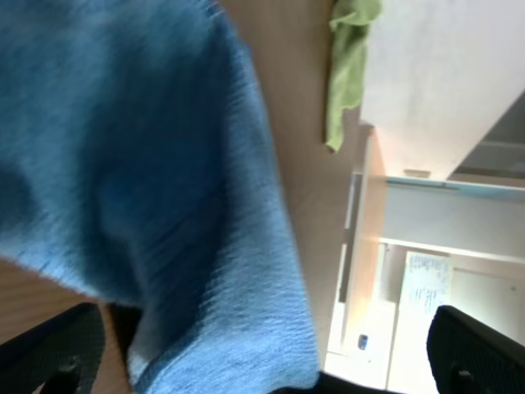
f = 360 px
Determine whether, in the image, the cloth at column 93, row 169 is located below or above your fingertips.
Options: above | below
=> above
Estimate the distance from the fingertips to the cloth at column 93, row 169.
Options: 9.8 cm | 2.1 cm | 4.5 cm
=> 9.8 cm
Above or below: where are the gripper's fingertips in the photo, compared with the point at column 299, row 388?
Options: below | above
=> above
